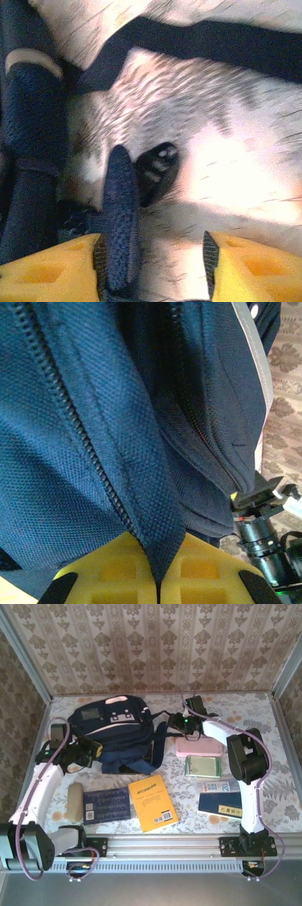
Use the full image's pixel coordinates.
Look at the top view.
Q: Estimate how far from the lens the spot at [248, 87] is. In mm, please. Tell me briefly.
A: The spot at [248, 87] lies at roughly 125 mm from the camera.
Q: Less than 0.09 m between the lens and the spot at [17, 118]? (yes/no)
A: no
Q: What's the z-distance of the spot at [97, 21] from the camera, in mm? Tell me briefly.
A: The estimated depth of the spot at [97, 21] from the camera is 198 mm.
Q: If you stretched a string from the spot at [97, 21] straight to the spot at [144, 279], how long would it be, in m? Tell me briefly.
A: distance from the spot at [97, 21] to the spot at [144, 279] is roughly 0.198 m
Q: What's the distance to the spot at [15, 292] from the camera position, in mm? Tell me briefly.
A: In camera coordinates, the spot at [15, 292] has a depth of 58 mm.
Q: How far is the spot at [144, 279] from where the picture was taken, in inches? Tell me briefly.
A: The range from the camera to the spot at [144, 279] is 6.5 in.
